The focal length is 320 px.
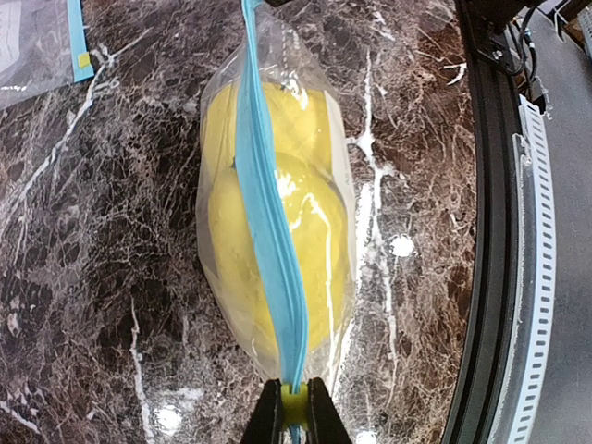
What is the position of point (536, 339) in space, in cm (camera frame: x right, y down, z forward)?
(23.8, 11.2, 22.4)

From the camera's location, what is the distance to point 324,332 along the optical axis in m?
0.113

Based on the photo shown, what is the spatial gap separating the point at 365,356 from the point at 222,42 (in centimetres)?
26.3

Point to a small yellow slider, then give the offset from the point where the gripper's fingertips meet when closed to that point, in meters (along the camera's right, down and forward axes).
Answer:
[295, 400], offset (0.000, -0.004, -0.012)

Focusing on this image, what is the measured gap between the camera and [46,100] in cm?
19.0

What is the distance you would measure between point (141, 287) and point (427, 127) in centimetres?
25.3

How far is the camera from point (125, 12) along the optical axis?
8.67 inches

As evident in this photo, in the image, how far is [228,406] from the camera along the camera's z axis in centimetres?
17.3

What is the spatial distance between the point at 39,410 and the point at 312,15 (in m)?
0.393

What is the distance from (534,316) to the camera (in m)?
0.228

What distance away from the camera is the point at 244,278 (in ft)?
0.391

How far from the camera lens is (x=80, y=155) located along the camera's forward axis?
0.188 meters

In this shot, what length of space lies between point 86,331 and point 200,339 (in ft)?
0.250

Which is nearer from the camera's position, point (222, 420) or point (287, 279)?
point (287, 279)

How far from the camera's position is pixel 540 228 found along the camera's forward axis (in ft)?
0.824

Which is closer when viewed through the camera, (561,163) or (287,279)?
(287,279)

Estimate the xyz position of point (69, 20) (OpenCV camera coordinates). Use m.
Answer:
(-0.203, -0.188, 0.204)

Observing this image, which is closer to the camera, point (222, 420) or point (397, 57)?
point (222, 420)
